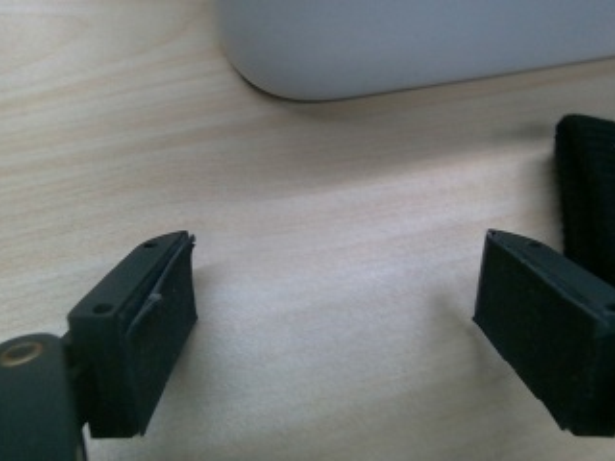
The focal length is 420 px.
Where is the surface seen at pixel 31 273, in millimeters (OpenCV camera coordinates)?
(-71, 11, 104)

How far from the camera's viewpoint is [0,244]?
10.6 cm

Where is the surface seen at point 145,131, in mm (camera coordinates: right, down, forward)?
(-49, -30, 124)

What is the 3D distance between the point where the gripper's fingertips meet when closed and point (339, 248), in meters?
0.003

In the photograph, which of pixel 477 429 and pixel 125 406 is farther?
pixel 477 429

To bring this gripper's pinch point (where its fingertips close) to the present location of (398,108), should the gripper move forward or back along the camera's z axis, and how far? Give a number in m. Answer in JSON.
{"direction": "forward", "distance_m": 0.024}

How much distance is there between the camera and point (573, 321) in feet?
0.22

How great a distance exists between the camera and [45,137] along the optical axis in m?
0.12

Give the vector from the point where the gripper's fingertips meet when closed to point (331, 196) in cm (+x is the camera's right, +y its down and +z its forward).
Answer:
(0.0, -1.6, 0.8)

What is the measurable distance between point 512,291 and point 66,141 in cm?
12.3

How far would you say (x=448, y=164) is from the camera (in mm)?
129

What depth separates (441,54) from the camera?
12.5 cm

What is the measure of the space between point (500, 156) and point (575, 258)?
39mm

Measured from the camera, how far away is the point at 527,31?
0.410 feet

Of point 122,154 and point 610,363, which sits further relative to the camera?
point 122,154

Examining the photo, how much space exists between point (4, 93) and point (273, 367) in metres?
0.12

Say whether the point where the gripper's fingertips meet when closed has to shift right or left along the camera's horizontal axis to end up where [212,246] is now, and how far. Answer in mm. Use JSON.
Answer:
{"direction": "left", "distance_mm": 33}

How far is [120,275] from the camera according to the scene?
7.0 centimetres

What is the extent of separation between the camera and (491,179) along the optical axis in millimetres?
128

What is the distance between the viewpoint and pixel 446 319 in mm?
108

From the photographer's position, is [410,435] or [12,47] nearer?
[410,435]

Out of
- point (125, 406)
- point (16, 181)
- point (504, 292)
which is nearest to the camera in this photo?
point (125, 406)

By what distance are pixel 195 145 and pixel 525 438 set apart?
0.12 m

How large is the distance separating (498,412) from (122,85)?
14.1 cm

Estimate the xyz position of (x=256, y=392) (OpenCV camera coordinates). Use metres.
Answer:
(-0.012, 0.038, 0.098)

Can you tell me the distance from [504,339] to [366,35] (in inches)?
3.19

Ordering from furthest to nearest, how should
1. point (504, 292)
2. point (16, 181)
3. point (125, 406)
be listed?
point (16, 181)
point (504, 292)
point (125, 406)
